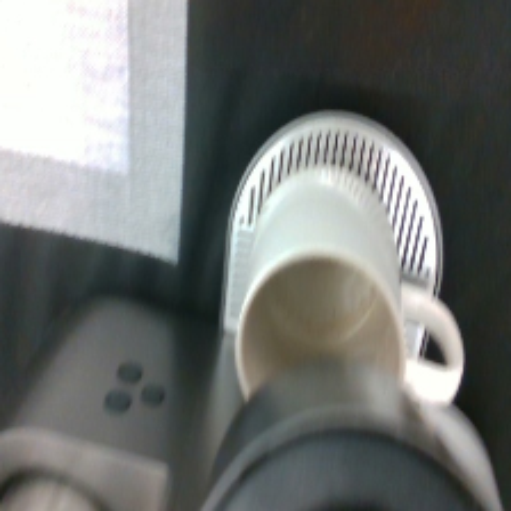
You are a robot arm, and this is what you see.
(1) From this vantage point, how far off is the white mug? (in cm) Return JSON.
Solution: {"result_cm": 39.8}
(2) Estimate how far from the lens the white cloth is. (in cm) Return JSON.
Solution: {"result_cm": 40.5}
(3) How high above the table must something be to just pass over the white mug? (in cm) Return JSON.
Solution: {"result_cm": 11.1}
